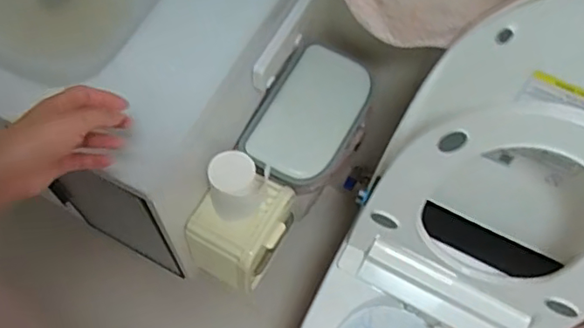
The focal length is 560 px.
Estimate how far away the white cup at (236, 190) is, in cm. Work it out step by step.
Edges: (233, 150), (233, 221)
Real size ~ 10.7 cm
Apparent size = 221 - 150 = 71 px
Distance = focal length * real size / apparent size = 560 * 10.7 / 71 = 84.4 cm
